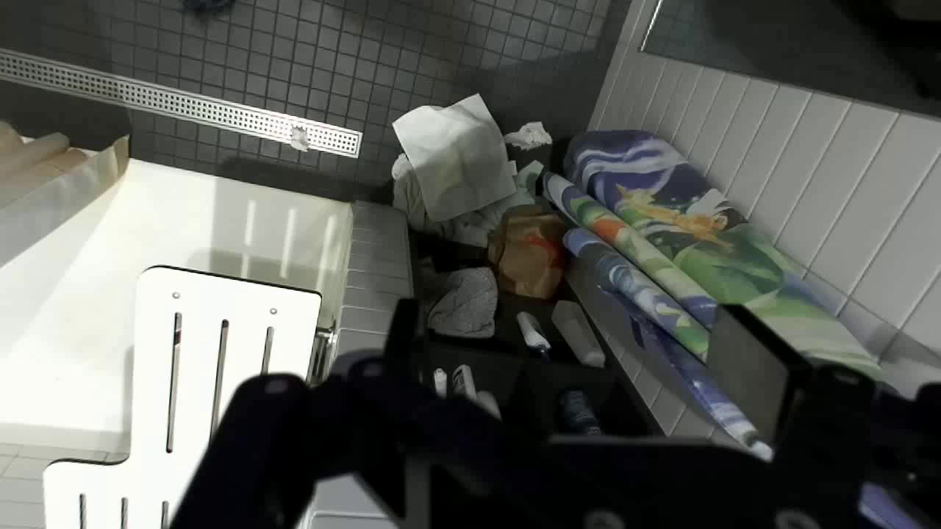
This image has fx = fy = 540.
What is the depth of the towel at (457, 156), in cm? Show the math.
Actual size ≈ 30.0 cm
Opposite edges: (438, 107), (478, 209)
Size in pixels = √((478 − 438)² + (209 − 107)²) = 110 px
Depth = focal length × actual size ÷ size in pixels = 540 × 30.0 ÷ 110 = 147.3 cm
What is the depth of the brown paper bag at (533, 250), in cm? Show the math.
Actual size ≈ 21.4 cm
Opposite edges: (489, 243), (565, 256)
Size in pixels = √((565 − 489)² + (256 − 243)²) = 77 px
Depth = focal length × actual size ÷ size in pixels = 540 × 21.4 ÷ 77 = 150.1 cm
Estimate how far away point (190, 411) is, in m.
1.212
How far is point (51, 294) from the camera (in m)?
1.553
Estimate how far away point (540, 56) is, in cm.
146.6
